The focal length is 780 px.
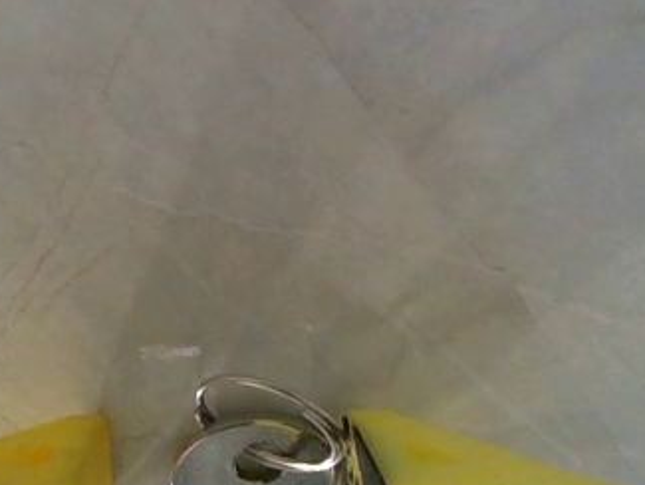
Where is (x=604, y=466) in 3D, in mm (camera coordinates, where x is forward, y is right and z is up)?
(104, 34, -27)

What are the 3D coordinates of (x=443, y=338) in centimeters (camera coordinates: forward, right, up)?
(9.2, 1.3, -1.1)

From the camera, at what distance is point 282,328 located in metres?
0.089

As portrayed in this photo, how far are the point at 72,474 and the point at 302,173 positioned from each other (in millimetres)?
37

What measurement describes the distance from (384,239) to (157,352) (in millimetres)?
28

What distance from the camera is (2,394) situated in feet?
0.289

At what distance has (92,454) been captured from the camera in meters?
0.082

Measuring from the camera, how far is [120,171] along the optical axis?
3.04 inches

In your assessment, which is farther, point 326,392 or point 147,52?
point 326,392

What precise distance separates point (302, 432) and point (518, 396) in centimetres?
2.6

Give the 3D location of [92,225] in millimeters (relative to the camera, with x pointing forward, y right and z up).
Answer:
(80, -24, 2)

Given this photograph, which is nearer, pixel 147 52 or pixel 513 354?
pixel 147 52

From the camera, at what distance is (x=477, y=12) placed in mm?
75

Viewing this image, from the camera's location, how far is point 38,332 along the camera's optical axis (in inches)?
3.34

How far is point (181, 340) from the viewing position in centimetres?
8.8

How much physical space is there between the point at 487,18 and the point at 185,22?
29mm

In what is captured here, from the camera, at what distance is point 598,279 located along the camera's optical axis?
0.299 ft

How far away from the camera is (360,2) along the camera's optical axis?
73 millimetres
